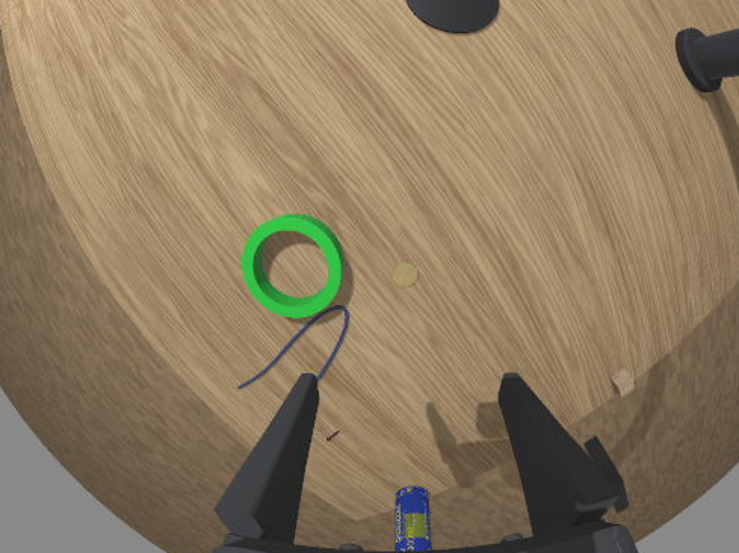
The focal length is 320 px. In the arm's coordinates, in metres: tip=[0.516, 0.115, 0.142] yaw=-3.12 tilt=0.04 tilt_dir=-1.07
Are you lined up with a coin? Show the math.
Coin: pixel (404, 274)
Where the gripper would land: (401, 263)
Gap right in the picture ≈ 0.003 m
Gap up in the picture ≈ -0.011 m
Picture right, in the arm's axes = (cos(yaw), sin(yaw)) = (cos(-3.12), sin(-3.12)) = (-1.000, -0.022)
Picture up, in the arm's axes = (-sin(yaw), cos(yaw)) = (0.022, -1.000)
Move = gap right × picture right + gap up × picture up = 0.003 × (-1.000, -0.022) + (-0.011) × (0.022, -1.000) = (-0.003, 0.011) m
New position = tip + move = (0.516, 0.115) + (-0.003, 0.011) = (0.513, 0.126) m
Distance to move = √((-0.003)² + 0.011²) = 0.011 m
Lined up (within 0.02 m)? 0.011 < 0.02, so yes
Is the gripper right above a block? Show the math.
Block: pixel (623, 383)
Where the gripper would land: (401, 263)
Gap right in the picture ≈ 0.307 m
Gap up in the picture ≈ -0.150 m
Picture right, in the arm's axes = (cos(yaw), sin(yaw)) = (cos(-3.12), sin(-3.12)) = (-1.000, -0.022)
Picture up, in the arm's axes = (-sin(yaw), cos(yaw)) = (0.022, -1.000)
Move = gap right × picture right + gap up × picture up = 0.307 × (-1.000, -0.022) + (-0.150) × (0.022, -1.000) = (-0.310, 0.143) m
New position = tip + move = (0.516, 0.115) + (-0.310, 0.143) = (0.206, 0.258) m
Distance to move = √((-0.310)² + 0.143²) = 0.341 m
Lined up (within 0.02 m)? 0.341 ≥ 0.02, so no
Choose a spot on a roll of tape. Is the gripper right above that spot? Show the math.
Roll of tape: pixel (260, 278)
Where the gripper would land: (401, 263)
Gap right in the picture ≈ -0.141 m
Gap up in the picture ≈ -0.012 m
Picture right, in the arm's axes = (cos(yaw), sin(yaw)) = (cos(-3.12), sin(-3.12)) = (-1.000, -0.022)
Picture up, in the arm's axes = (-sin(yaw), cos(yaw)) = (0.022, -1.000)
Move = gap right × picture right + gap up × picture up = -0.141 × (-1.000, -0.022) + (-0.012) × (0.022, -1.000) = (0.141, 0.015) m
New position = tip + move = (0.516, 0.115) + (0.141, 0.015) = (0.657, 0.130) m
Distance to move = √(0.141² + 0.015²) = 0.142 m
Lined up (within 0.02 m)? 0.142 ≥ 0.02, so no
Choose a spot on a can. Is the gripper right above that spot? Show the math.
Can: pixel (413, 520)
Where the gripper would land: (401, 263)
Gap right in the picture ≈ 0.026 m
Gap up in the picture ≈ -0.351 m
Picture right, in the arm's axes = (cos(yaw), sin(yaw)) = (cos(-3.12), sin(-3.12)) = (-1.000, -0.022)
Picture up, in the arm's axes = (-sin(yaw), cos(yaw)) = (0.022, -1.000)
Move = gap right × picture right + gap up × picture up = 0.026 × (-1.000, -0.022) + (-0.351) × (0.022, -1.000) = (-0.034, 0.350) m
New position = tip + move = (0.516, 0.115) + (-0.034, 0.350) = (0.482, 0.465) m
Distance to move = √((-0.034)² + 0.350²) = 0.352 m
Lined up (within 0.02 m)? 0.352 ≥ 0.02, so no
